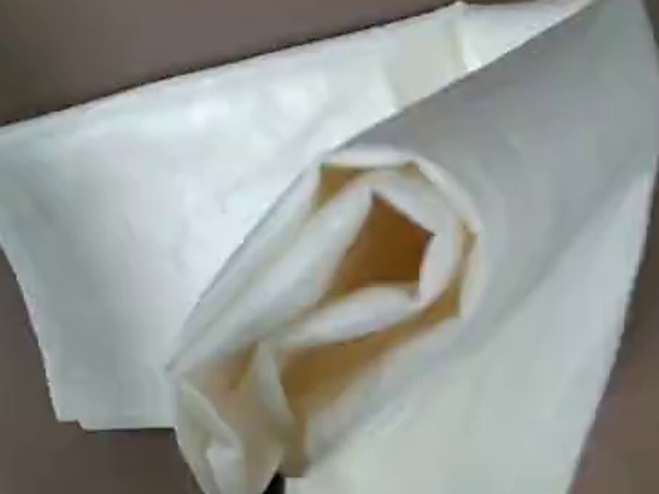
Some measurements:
The surface at <385, 333> has a depth from the camera of 15.0 centimeters.
Measured from the camera, the surface at <268, 224> is 13.5 centimeters away.
Measured from the camera, the surface at <183, 264> is 47.1 centimeters away.
From the viewpoint of this photo, the surface at <72, 341> is 52.6 centimeters away.
The range from the camera to the surface at <590, 204> is 19.9 centimeters.
The scene depth at the surface at <337, 191> is 13.7 centimeters.
The surface at <103, 308> lies at roughly 50.7 centimeters from the camera.
The segment joining the surface at <590, 204> and the surface at <183, 264> has a length of 32.2 centimeters.
